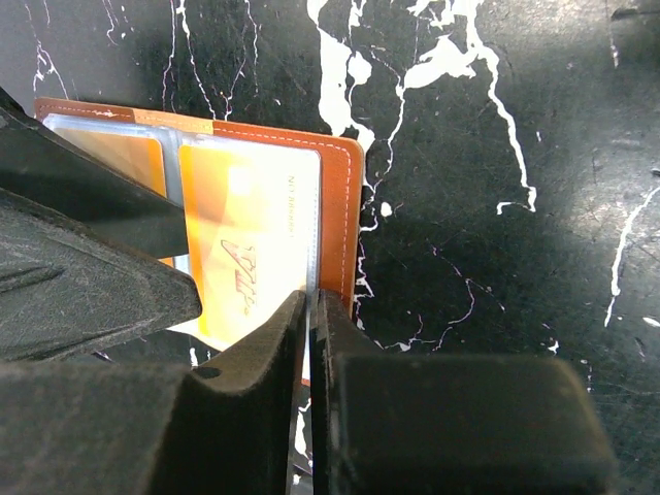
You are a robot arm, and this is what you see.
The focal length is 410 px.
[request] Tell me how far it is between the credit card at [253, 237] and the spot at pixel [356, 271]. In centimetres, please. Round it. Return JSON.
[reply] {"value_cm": 4}
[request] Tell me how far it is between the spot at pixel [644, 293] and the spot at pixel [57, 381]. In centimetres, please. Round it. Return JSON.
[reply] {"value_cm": 13}
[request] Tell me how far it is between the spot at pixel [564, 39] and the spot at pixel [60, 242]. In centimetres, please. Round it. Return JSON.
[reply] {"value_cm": 13}
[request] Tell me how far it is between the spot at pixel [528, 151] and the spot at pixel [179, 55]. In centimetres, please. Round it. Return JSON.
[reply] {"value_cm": 12}
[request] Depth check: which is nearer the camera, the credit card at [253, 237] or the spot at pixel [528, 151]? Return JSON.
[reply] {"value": "spot at pixel [528, 151]"}
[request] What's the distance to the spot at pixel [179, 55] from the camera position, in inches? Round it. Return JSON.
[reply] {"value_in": 6}
